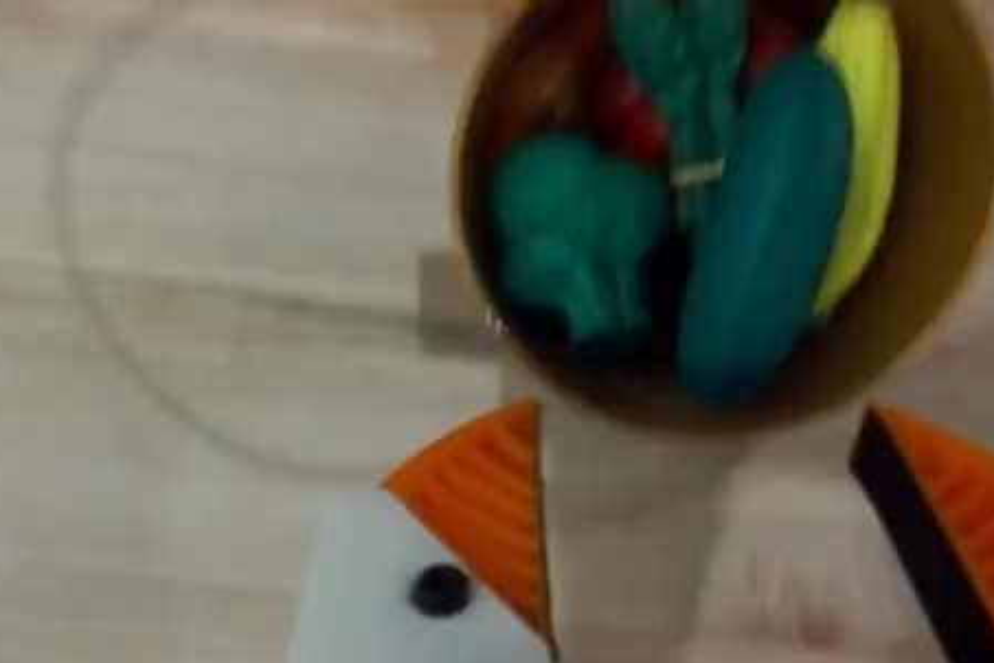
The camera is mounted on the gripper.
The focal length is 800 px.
In the real world, how wide is the vegetable at <769, 220>, in millimeters?
30mm
Find the distance between the vegetable at <769, 220> and the camera. In millimeters, please.
184mm
I'd like to know the distance between the vegetable at <769, 220> and the bucket at <951, 244>. In millimeters, please.
64mm
